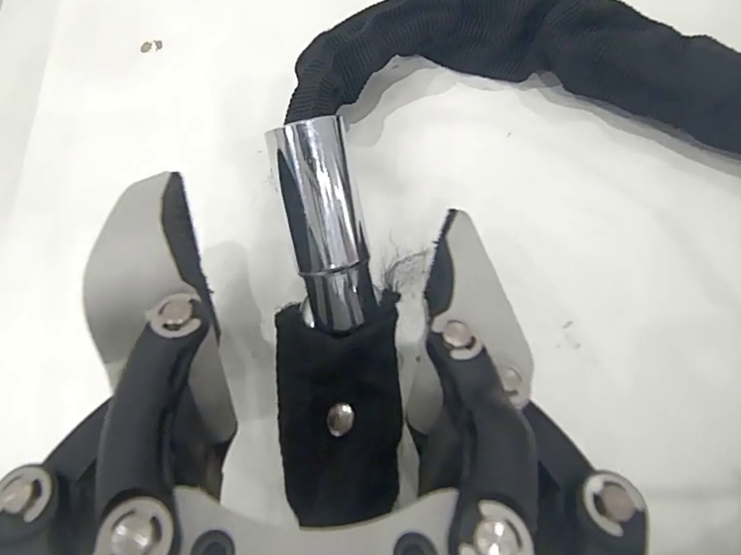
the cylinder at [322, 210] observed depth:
4 in.
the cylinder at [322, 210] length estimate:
2 in.
